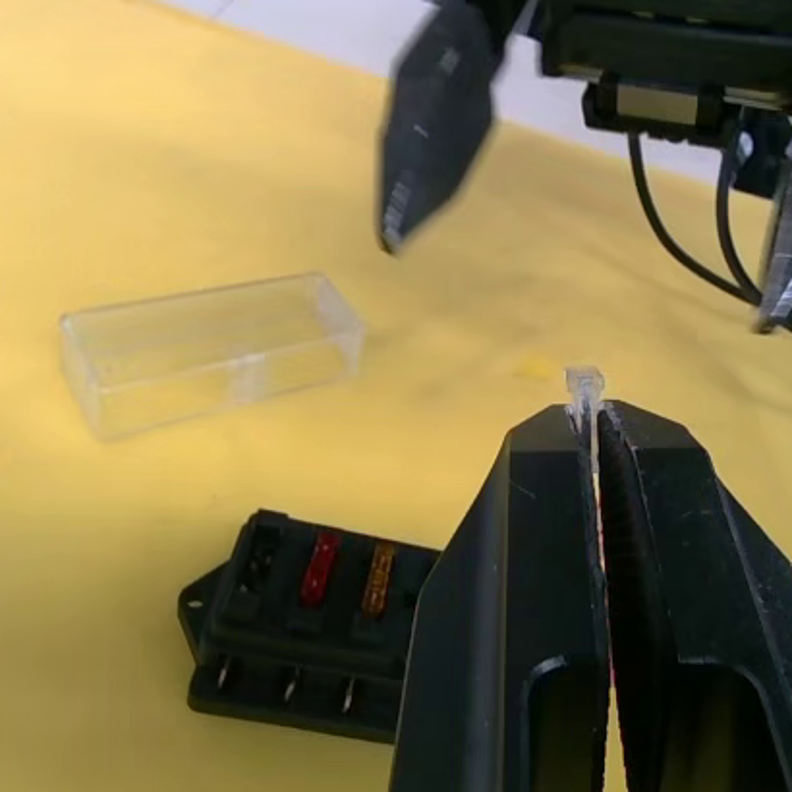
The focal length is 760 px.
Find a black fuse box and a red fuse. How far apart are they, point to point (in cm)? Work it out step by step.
Black fuse box: at (300, 626), depth ≈ 18.5 cm
Red fuse: at (329, 543), depth ≈ 20.2 cm
Difference across the image ≈ 1.7 cm
Depth difference = 20.2 - 18.5 = 1.7 cm
Straight-line distance = √(difference across the image² + depth difference²) = √(1.7² + 1.7²) = 2.4 cm
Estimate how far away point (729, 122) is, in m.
0.19
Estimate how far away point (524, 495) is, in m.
0.07
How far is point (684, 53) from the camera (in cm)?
16.4
